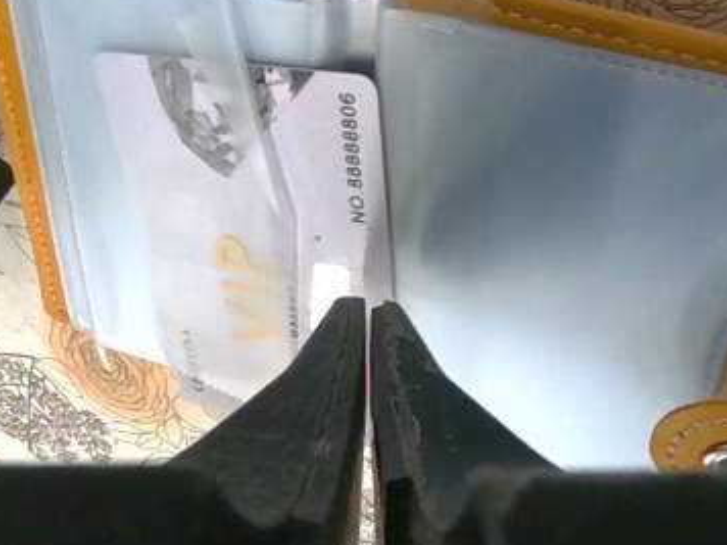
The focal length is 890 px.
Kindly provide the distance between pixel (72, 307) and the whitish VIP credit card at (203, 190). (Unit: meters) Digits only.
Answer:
0.059
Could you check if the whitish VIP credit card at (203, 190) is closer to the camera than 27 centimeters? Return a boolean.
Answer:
True
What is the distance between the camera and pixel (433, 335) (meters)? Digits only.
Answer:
0.166
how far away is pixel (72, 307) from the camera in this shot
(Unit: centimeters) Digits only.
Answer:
20.6
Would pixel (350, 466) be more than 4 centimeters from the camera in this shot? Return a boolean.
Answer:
True
